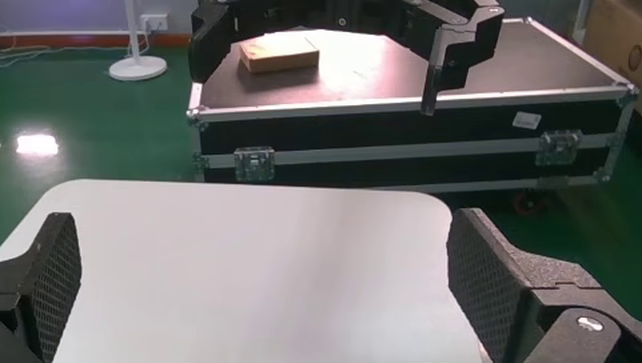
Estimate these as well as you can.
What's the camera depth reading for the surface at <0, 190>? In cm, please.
I'd estimate 213 cm.
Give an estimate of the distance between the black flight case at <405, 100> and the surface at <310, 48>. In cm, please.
42 cm or so.
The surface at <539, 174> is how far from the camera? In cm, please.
I'd say 188 cm.
